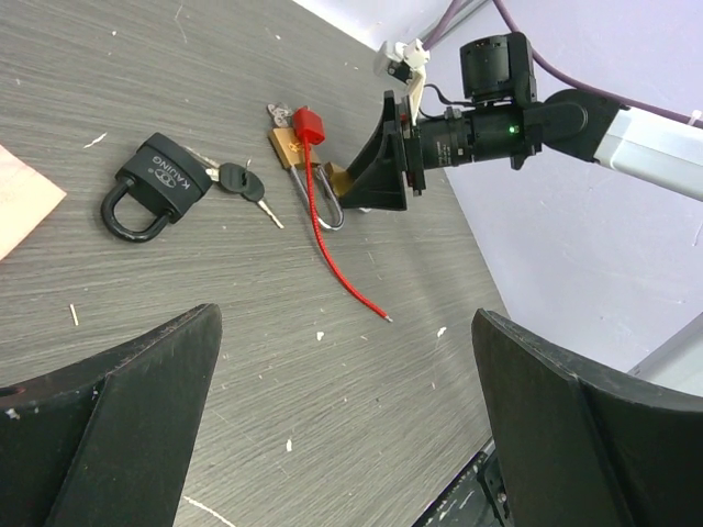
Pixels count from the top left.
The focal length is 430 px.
The lock at (165,178) lies roughly 22.6 cm from the fingertips.
